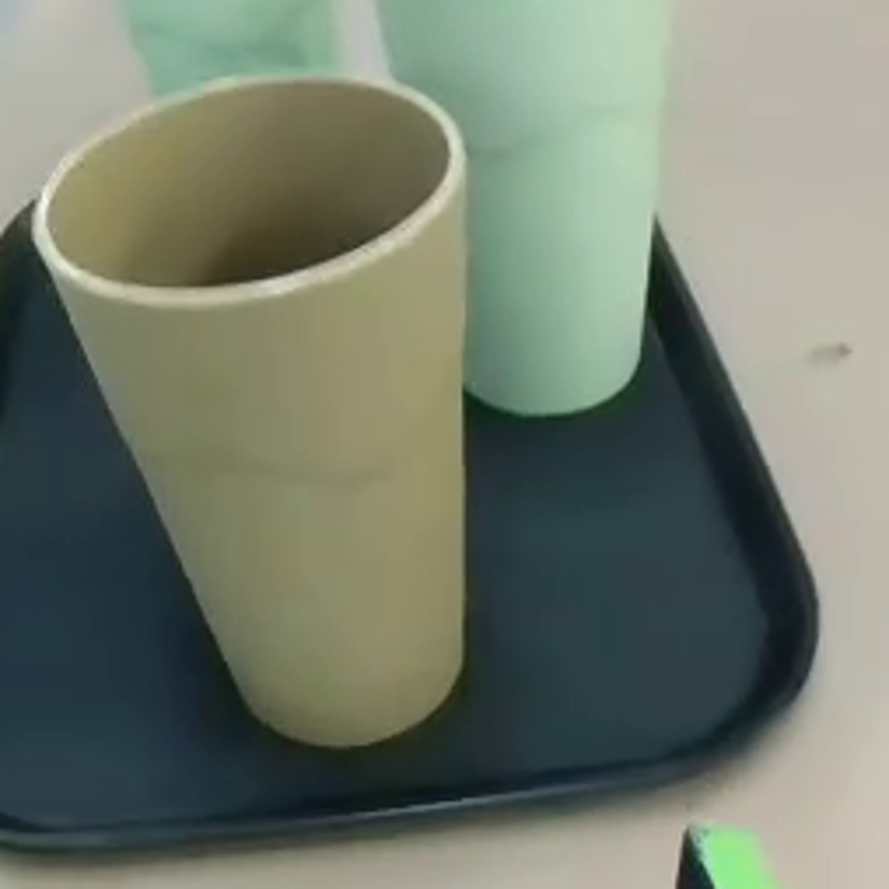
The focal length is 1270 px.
[request] How wide is the brown cup at [250, 246], so I know how far to open the claw, in centimeters? Reply in plain English.
[reply] I'd put it at 7.2 cm.
[request] The black tray at [638, 621] and the brown cup at [250, 246]: which is further from the camera? Reply in plain English.
[reply] I'd go with the black tray.
[request] how far away is the black tray at [638, 621] from the brown cup at [250, 246]
Answer in centimeters. Reply in plain English.
[reply] Around 15.0 cm.
